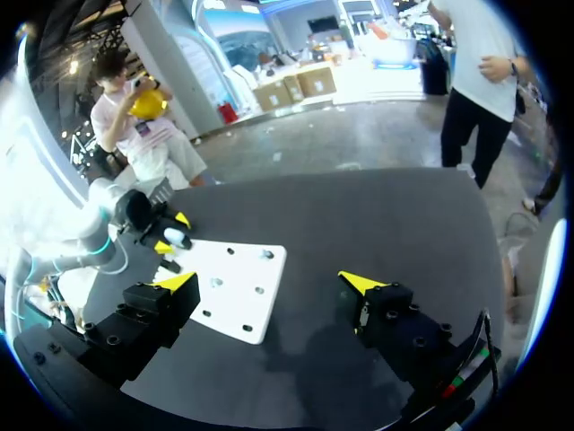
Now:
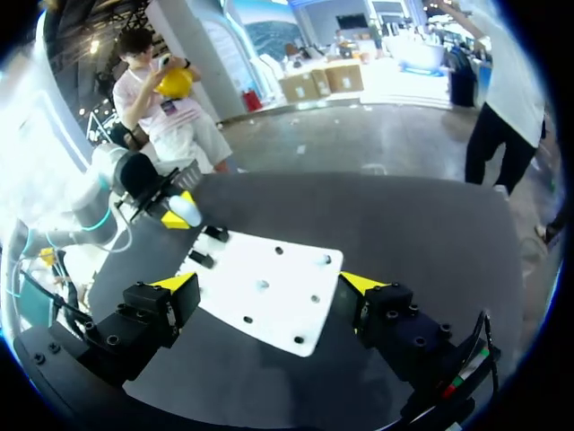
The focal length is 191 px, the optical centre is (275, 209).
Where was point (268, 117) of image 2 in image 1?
[244, 127]
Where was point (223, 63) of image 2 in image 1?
[198, 78]
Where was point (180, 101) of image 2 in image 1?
[153, 122]
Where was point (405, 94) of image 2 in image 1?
[378, 91]
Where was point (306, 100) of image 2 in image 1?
[280, 107]
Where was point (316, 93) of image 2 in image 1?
[289, 100]
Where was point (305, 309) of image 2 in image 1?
[253, 303]
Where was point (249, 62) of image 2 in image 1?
[223, 74]
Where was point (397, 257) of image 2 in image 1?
[341, 250]
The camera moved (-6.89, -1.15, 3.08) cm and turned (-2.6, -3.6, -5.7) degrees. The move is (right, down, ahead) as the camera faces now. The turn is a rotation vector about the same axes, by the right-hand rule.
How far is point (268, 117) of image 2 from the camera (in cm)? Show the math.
In image 1: (244, 127)
Lens distortion: too large to triangulate
Depth by eye ~ 294.6 cm
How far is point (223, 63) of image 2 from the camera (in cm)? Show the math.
In image 1: (198, 78)
Lens distortion: too large to triangulate
Depth by eye ~ 253.3 cm
